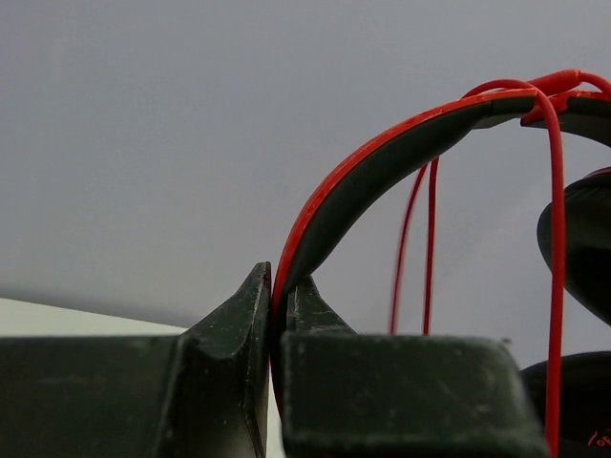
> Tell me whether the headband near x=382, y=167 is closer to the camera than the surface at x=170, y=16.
yes
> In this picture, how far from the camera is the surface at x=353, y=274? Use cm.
Its depth is about 78.7 centimeters.
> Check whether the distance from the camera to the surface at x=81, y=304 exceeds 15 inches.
yes
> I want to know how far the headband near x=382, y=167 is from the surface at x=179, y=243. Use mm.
They're about 556 millimeters apart.
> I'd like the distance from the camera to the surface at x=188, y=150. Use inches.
It's 21.0 inches away.
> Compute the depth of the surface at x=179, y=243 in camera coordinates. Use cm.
Roughly 62.7 centimeters from the viewpoint.
